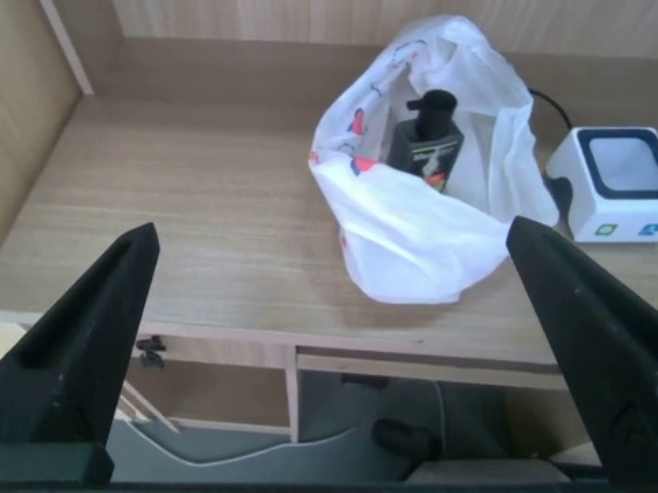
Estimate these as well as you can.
**Question:** What's the camera's distance to the surface at column 435, row 175? (in centimetres) Round it. Number only.
**Answer:** 47

**Question:** I'd like the distance from the camera to the surface at column 39, row 258. (in centimetres) Round it. Number only.
**Answer:** 43

**Question:** Say whether the surface at column 646, row 392 sits closer to the lens than the surface at column 538, row 404 does.
**Answer:** yes

**Question:** How far is the surface at column 609, row 244 from where the picture was taken? (in centimetres) Round it. Number only.
**Answer:** 50

**Question:** Depth of the surface at column 261, row 214 from the viewer? (in centimetres) Round it. Number only.
**Answer:** 49

**Question:** Depth of the surface at column 300, row 196 from the viewer? (in centimetres) Round it. Number only.
**Answer:** 51

**Question:** What is the Euclidean distance between the surface at column 435, row 175 and the surface at column 646, row 392? (in centimetres) Round it. Number only.
**Answer:** 41

